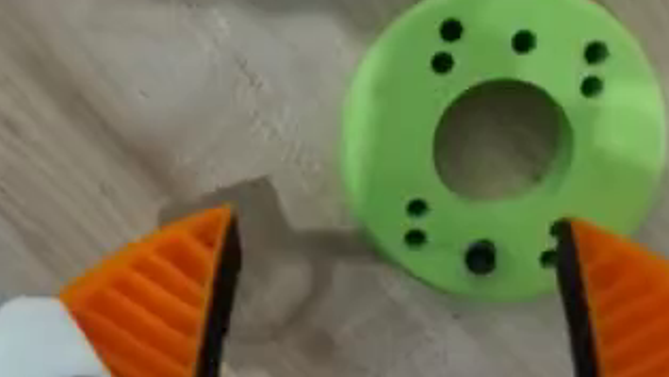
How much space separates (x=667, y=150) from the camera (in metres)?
0.23

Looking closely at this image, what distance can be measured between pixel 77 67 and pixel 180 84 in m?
0.03

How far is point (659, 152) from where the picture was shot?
0.20 m

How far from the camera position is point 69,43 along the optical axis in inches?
9.04

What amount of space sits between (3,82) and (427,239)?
0.13 m

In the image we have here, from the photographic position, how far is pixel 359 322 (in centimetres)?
24.2

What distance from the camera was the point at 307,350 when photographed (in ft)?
0.80

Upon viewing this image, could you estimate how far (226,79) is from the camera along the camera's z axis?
0.23 meters

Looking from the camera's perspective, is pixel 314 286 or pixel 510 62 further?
pixel 314 286

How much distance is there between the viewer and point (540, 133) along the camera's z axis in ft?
0.74

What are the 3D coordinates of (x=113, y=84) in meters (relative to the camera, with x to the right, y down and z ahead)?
(-0.064, -0.030, 0.231)

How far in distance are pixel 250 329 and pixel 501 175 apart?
9.1 centimetres

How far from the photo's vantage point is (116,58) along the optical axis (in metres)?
0.23

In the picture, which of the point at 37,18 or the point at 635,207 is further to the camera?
the point at 37,18

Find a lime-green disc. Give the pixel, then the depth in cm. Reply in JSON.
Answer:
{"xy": [506, 135], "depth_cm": 22.8}

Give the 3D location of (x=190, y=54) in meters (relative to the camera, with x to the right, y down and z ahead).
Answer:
(-0.041, -0.039, 0.228)
